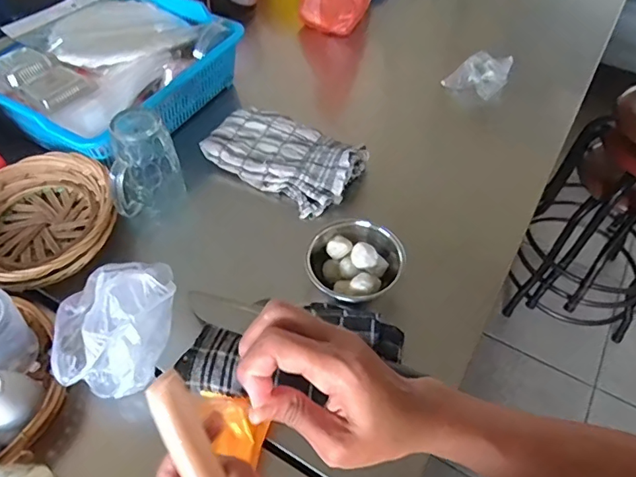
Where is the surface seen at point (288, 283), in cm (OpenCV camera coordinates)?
(-3.6, 5.4, 59.9)

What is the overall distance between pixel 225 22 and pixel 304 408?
0.695 meters

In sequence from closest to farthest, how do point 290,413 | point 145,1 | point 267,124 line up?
point 290,413, point 267,124, point 145,1

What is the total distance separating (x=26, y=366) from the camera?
0.520 metres

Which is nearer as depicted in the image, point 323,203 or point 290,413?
point 290,413

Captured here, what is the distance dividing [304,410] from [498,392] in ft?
3.893

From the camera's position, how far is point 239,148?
70.4cm

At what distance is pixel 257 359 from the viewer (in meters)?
0.241

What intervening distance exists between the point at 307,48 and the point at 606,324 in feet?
3.581

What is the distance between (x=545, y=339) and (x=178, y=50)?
4.048 ft

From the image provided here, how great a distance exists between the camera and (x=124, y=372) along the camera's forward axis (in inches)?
18.14

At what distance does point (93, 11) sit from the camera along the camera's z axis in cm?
78.3

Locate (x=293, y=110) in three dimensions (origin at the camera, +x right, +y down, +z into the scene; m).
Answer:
(-0.063, -0.327, 1.253)

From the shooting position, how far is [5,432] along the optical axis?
446 millimetres

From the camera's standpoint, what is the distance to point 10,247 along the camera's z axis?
591mm

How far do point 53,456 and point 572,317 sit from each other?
131.9 centimetres

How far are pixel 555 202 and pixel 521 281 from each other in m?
0.301

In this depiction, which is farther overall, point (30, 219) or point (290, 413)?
point (30, 219)

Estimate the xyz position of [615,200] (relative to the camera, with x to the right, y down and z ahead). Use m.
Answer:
(0.669, -0.086, 1.138)

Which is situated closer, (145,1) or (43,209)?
(43,209)

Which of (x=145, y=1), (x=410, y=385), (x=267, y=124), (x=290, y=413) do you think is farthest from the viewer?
(x=145, y=1)

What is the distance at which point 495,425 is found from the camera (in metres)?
0.307

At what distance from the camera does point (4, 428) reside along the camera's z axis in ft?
1.452
